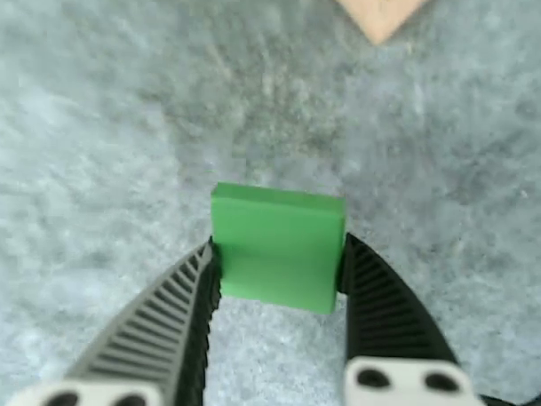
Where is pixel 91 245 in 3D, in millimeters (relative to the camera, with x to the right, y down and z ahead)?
(-77, 18, 175)

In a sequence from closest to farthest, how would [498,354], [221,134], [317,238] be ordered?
[317,238] < [221,134] < [498,354]

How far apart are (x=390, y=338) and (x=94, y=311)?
6.04 inches

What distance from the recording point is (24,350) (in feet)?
0.671

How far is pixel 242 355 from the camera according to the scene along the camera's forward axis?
0.659 feet

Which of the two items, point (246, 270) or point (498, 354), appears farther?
point (498, 354)

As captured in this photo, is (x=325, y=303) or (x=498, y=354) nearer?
(x=325, y=303)

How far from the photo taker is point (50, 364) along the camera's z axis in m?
0.209

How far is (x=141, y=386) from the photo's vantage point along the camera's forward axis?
0.073 metres

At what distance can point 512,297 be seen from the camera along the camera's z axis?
7.40 inches

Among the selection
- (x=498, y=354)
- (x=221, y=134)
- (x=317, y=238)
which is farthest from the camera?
(x=498, y=354)

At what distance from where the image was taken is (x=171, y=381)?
77 millimetres

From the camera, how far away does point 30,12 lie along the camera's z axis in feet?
0.449

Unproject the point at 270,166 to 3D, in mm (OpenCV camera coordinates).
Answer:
(0, -14, 158)

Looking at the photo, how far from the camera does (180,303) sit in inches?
3.83

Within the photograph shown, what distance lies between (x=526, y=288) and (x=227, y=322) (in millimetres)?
137

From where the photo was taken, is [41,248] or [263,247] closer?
[263,247]

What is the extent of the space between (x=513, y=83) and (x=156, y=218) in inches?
5.64

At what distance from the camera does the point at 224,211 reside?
116 mm

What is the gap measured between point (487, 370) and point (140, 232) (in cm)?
18.6

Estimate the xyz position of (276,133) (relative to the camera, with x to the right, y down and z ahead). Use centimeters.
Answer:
(0.2, -2.6, 15.4)

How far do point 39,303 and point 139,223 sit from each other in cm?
6.9

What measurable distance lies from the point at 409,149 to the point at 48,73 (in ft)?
0.446
